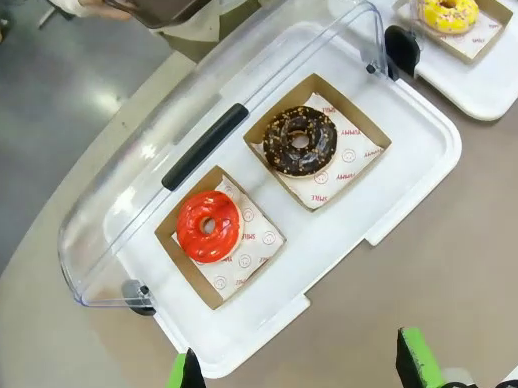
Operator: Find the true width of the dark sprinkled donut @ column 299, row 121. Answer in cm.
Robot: 9.2 centimetres
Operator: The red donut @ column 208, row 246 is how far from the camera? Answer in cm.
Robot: 45.5 centimetres
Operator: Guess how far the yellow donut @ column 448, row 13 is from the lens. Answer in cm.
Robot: 38.8 centimetres
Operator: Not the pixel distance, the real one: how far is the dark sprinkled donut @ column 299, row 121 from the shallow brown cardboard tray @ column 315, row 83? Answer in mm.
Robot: 66 millimetres
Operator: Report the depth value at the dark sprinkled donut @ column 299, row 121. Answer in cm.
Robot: 43.5 centimetres
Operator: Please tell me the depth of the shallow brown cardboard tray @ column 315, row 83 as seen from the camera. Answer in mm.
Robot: 448 millimetres
